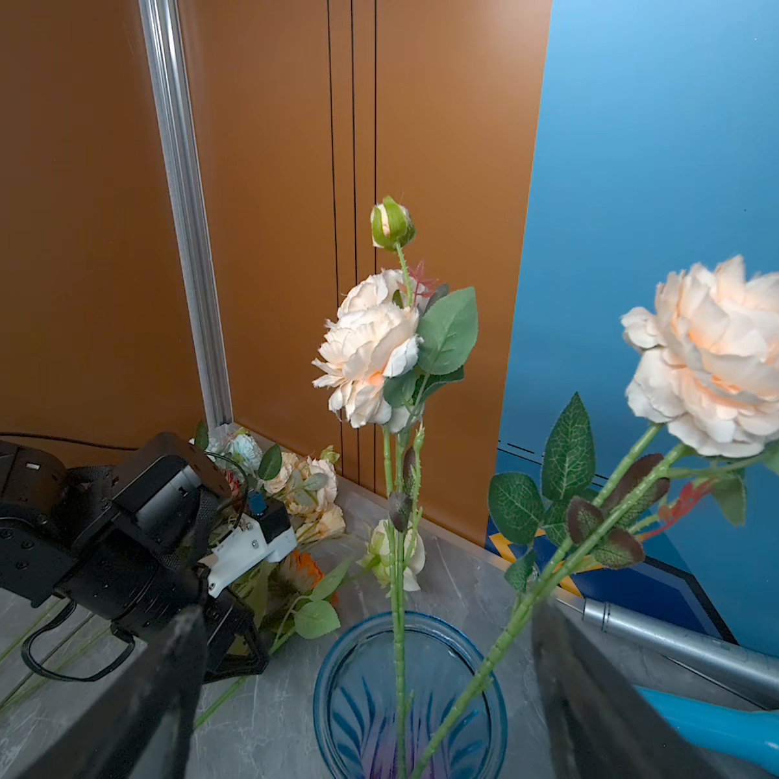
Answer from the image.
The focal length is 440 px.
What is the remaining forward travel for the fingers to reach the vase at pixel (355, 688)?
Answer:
9.1 centimeters
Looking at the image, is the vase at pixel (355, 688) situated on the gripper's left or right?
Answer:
left
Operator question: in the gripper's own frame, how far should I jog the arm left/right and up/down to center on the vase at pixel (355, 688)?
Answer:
1.0 centimeters to the left, then 17.7 centimeters down
